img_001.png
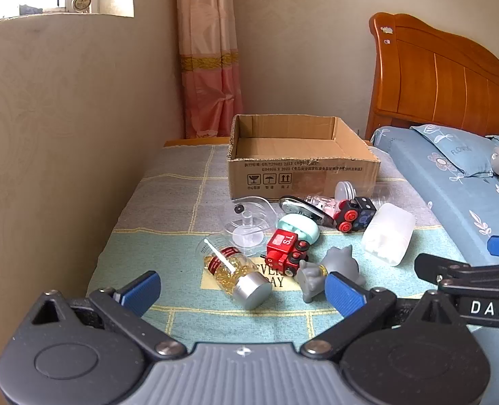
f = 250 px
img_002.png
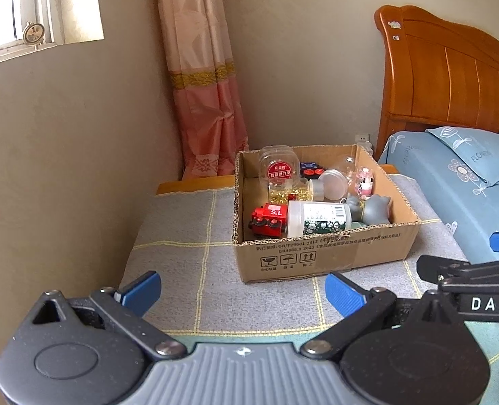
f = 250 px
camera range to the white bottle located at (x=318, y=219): 309 millimetres
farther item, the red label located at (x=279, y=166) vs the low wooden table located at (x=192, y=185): the low wooden table
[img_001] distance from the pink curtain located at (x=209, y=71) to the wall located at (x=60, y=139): 683 millimetres
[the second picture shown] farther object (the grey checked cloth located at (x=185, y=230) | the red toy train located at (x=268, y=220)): the grey checked cloth
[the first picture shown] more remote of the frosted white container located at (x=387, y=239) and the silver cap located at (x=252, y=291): the frosted white container
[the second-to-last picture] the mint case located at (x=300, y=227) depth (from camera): 335 millimetres
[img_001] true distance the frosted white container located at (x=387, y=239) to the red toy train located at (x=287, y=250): 136 millimetres
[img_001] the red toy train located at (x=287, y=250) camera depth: 293 millimetres
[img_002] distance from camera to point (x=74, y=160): 333 millimetres
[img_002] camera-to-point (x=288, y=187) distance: 422 millimetres
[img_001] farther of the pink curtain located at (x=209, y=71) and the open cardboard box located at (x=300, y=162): the pink curtain
